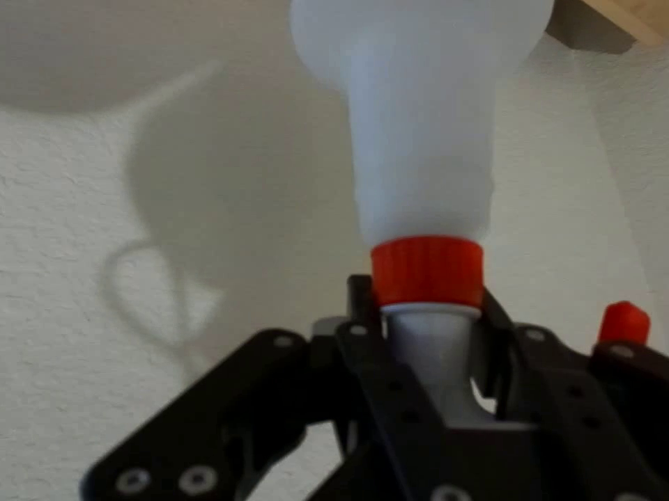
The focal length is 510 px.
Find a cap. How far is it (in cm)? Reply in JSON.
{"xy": [426, 266], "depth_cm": 14.4}
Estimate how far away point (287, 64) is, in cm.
45.7
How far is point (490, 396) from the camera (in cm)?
14.1
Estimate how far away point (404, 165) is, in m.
0.149
